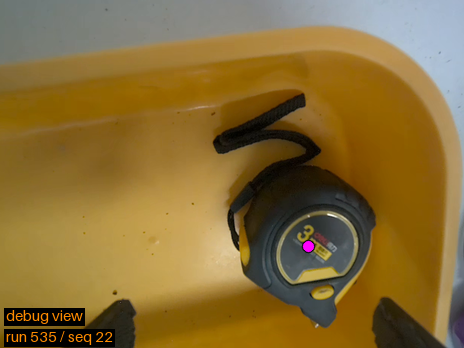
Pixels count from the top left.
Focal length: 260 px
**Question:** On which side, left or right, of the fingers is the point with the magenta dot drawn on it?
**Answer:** Right

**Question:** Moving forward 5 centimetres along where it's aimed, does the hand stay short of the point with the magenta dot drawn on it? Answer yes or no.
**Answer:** No

